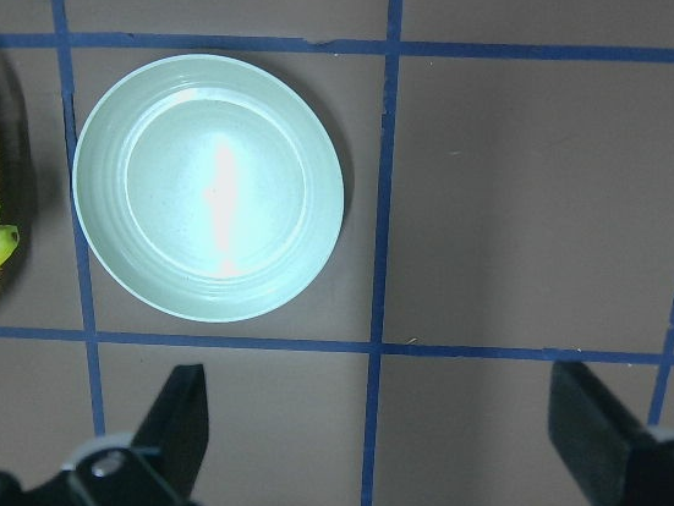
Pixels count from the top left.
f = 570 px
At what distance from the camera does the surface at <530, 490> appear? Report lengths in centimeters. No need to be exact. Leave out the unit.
51
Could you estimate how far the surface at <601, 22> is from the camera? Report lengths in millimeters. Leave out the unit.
391
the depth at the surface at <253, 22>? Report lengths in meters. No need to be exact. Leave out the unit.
0.40
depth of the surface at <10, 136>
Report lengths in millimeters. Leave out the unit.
429
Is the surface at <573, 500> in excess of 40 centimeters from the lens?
Yes
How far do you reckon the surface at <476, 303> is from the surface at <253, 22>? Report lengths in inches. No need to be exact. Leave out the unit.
11
